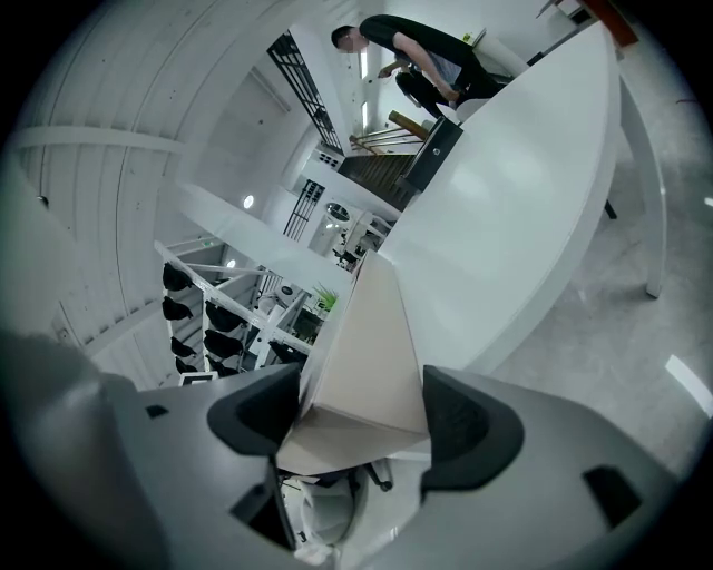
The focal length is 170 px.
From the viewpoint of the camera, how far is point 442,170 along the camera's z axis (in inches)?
14.15

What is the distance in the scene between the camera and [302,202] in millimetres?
5704

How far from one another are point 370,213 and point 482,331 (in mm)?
3198

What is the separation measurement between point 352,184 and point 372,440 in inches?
126.52

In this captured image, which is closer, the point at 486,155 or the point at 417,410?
the point at 417,410

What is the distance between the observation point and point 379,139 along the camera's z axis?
334.4 centimetres

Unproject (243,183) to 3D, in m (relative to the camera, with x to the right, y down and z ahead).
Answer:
(-3.825, -3.354, 4.359)

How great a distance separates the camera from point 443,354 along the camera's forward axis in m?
0.107

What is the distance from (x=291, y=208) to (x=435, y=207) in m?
6.653

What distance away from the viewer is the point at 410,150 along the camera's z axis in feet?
10.151

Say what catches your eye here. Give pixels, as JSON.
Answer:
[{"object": "box", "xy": [372, 356]}, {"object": "table", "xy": [525, 190]}]

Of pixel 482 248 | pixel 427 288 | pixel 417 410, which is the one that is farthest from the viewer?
pixel 427 288

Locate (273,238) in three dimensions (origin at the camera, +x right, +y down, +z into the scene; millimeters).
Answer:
(-653, -351, 1163)

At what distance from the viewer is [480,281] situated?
0.109m

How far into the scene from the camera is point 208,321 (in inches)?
31.61

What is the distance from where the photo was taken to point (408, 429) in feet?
0.208

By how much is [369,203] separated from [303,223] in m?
3.655

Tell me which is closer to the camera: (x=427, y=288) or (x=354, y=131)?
(x=427, y=288)
